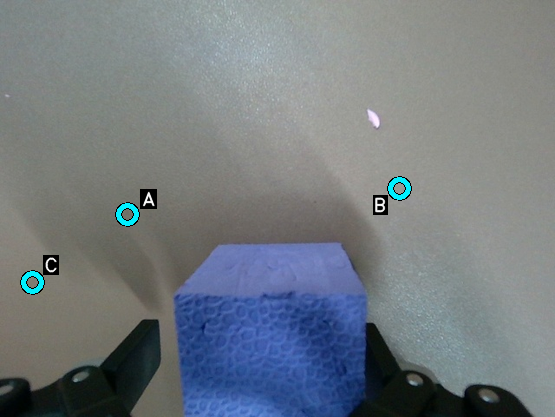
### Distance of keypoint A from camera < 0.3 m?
Yes

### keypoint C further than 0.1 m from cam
Yes

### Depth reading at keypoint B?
Roughly 0.153 m

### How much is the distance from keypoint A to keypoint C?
Roughly 0.066 m

